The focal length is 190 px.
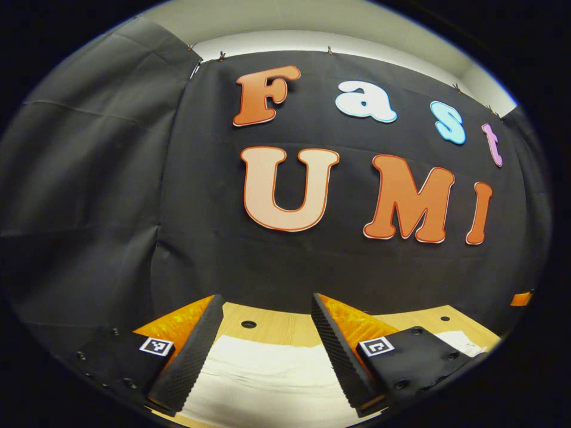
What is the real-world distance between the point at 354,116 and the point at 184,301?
1.007 m

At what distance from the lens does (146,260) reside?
0.512 m

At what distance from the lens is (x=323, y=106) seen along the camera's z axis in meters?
0.560

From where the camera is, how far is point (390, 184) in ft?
1.816

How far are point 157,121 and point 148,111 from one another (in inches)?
2.33

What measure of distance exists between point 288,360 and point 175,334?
42.4 centimetres

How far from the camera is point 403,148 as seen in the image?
0.540 m

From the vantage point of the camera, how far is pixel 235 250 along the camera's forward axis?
2.028 feet

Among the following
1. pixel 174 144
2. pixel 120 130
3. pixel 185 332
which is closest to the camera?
pixel 185 332

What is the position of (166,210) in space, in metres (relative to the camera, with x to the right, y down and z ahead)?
(-0.396, -0.015, 0.550)

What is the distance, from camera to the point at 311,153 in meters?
0.572

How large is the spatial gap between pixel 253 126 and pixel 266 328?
762mm

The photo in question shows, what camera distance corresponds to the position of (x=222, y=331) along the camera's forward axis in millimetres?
444

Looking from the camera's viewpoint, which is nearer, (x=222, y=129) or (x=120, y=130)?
(x=120, y=130)

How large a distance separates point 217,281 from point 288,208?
1.301 feet

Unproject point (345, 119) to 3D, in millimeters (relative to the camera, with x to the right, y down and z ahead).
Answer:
(212, -367, 557)

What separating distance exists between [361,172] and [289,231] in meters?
0.319

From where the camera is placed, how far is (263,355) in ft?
1.148

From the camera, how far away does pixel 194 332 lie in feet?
0.266

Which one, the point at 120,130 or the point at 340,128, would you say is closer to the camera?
the point at 120,130

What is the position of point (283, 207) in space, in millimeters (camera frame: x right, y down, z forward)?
(-6, -22, 600)

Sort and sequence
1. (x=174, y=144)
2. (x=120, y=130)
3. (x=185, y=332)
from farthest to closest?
(x=174, y=144) → (x=120, y=130) → (x=185, y=332)

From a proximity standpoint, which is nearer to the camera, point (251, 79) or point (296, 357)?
point (296, 357)
